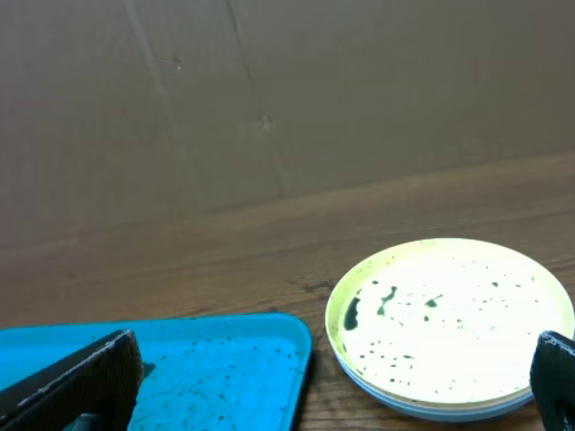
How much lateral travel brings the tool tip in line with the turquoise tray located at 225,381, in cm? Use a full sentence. The lateral move that lines the hand up with the turquoise tray located at 225,381 is 9.0 cm left.
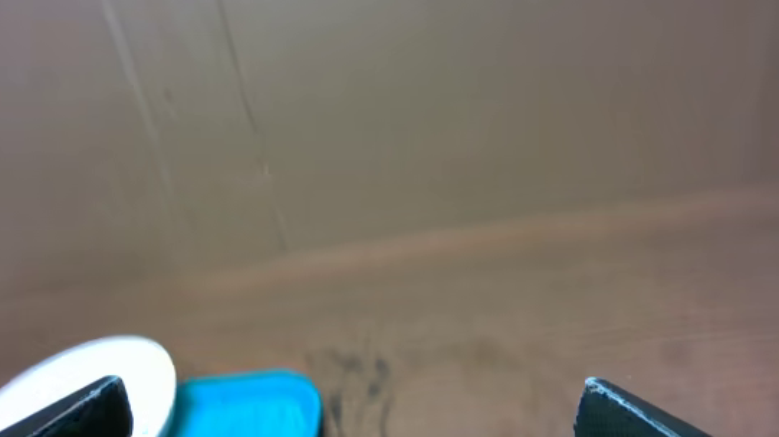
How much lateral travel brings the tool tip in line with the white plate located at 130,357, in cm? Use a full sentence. The lateral move that lines the hand up with the white plate located at 130,357 is 20.6 cm left.
